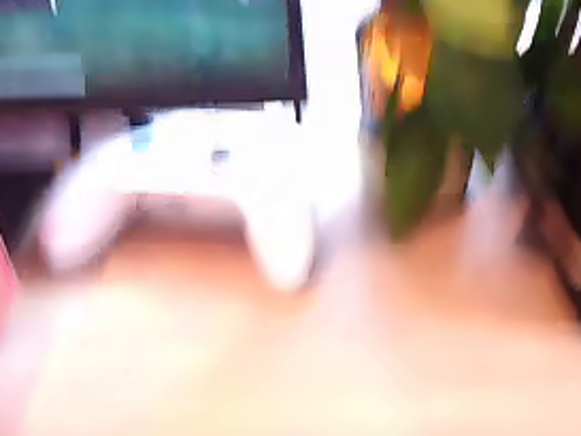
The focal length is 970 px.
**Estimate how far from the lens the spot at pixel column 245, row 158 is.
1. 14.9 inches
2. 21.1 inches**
2.

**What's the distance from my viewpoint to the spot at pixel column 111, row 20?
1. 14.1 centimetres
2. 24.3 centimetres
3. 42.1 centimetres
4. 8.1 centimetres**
3.

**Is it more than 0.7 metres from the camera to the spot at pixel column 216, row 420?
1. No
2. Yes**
1.

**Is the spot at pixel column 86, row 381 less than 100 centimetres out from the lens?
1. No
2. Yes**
2.

